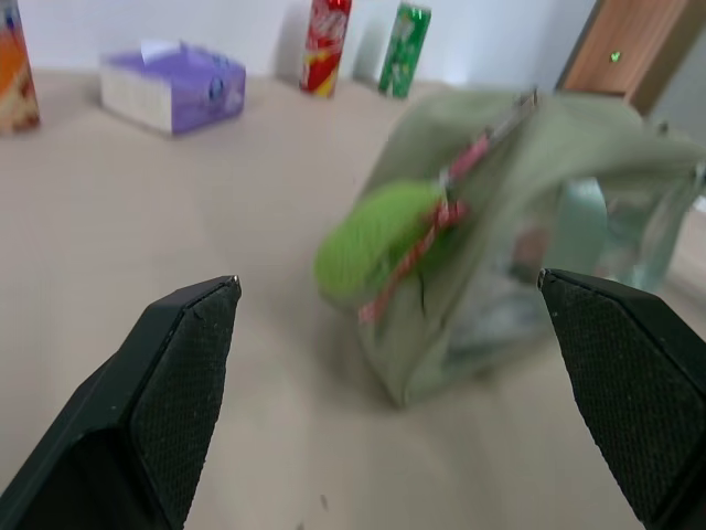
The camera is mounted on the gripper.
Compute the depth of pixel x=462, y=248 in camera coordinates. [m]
0.184 meters
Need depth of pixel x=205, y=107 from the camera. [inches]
18.8 inches
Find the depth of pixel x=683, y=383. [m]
0.061 meters
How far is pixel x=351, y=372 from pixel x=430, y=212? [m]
0.113 meters
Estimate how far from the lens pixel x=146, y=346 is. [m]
0.069 meters
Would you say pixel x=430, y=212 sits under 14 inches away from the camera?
Yep
